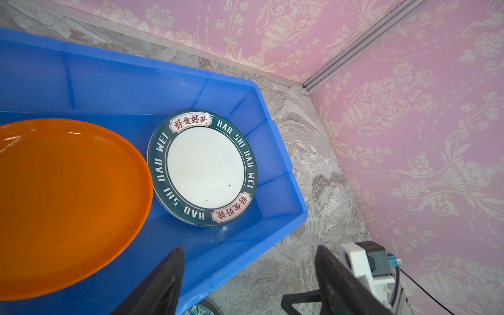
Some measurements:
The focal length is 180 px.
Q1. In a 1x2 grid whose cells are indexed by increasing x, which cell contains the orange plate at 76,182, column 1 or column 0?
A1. Column 0

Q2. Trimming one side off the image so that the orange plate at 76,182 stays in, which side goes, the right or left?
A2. Right

